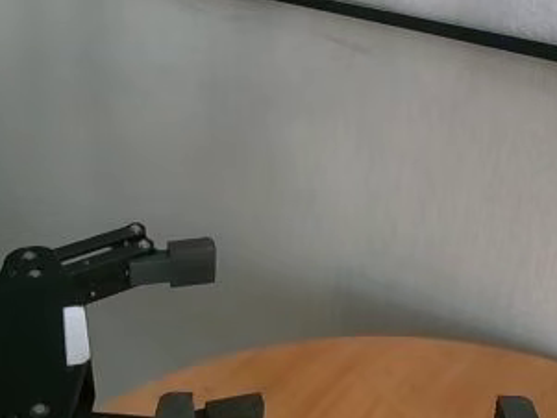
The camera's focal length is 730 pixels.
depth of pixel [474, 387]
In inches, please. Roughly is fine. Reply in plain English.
The distance from the camera to pixel [474, 387] is 22 inches.
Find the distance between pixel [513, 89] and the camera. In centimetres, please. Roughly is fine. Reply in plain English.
Along the camera's viewing axis, pixel [513, 89] is 57 centimetres out.
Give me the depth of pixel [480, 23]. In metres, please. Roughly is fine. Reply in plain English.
The distance from the camera to pixel [480, 23] is 0.55 metres.
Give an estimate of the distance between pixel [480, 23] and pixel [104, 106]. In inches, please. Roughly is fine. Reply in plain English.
The actual distance between pixel [480, 23] and pixel [104, 106] is close to 28 inches.
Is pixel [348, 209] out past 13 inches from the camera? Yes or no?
Yes.
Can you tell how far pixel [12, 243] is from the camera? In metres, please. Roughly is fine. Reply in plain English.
Relative to the camera, pixel [12, 243] sits at a depth of 1.68 metres.
